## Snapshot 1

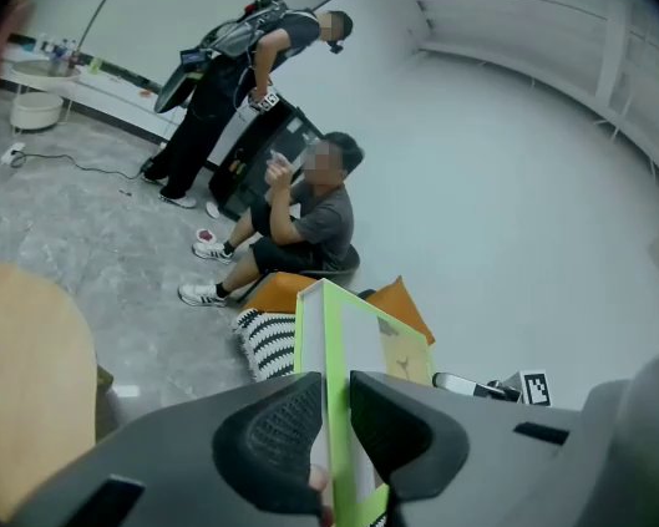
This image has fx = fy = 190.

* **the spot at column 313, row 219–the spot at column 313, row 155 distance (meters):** 0.30
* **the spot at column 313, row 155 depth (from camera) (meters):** 0.81
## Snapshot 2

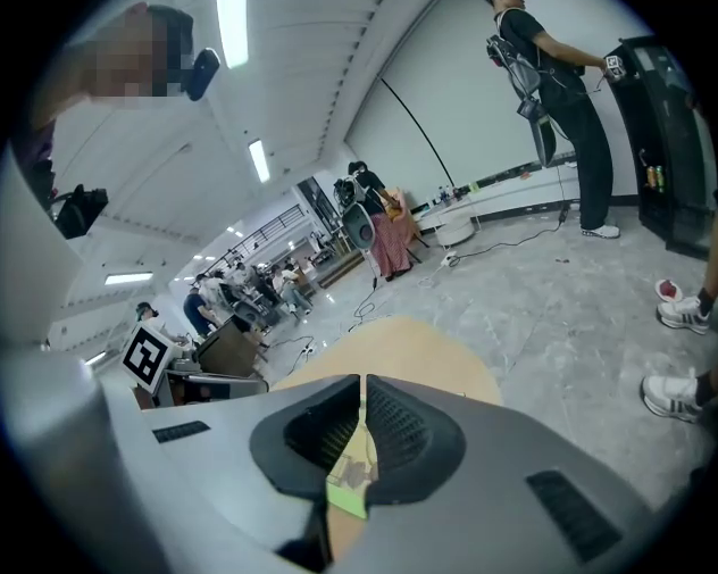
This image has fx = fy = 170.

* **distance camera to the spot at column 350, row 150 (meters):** 3.42
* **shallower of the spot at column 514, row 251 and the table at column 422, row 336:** table at column 422, row 336
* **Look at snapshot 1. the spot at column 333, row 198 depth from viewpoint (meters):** 0.91
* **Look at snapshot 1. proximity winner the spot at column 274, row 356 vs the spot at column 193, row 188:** spot at column 274, row 356
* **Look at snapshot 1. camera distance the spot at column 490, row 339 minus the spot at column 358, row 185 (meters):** -0.87
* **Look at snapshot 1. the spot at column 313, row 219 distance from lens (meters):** 0.86
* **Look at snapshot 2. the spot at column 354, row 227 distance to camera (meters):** 1.89
